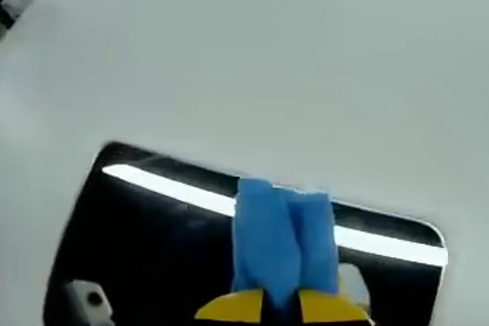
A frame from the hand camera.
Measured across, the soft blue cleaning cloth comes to 0.040 metres.
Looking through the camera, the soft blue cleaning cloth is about 0.110 metres away.
